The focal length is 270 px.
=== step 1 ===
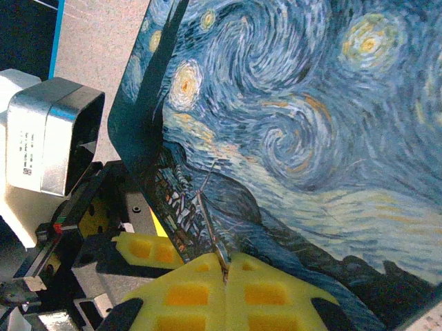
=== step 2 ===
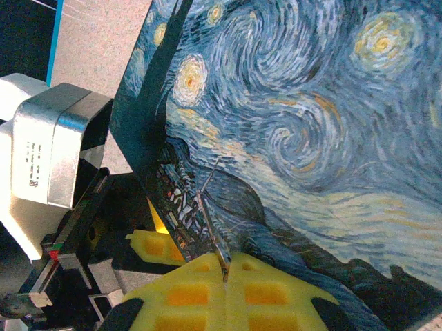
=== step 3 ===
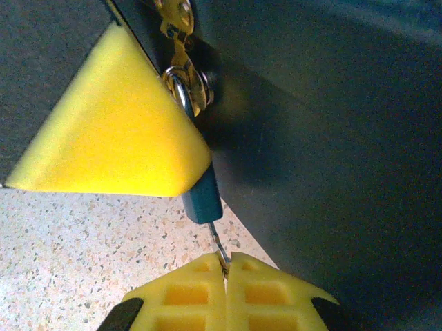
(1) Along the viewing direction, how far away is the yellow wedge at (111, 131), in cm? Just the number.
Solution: 5.0
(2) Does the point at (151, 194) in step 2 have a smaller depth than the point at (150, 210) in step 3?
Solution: yes
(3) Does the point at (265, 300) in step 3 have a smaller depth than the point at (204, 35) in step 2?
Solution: yes
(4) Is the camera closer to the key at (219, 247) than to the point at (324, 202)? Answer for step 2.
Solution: no
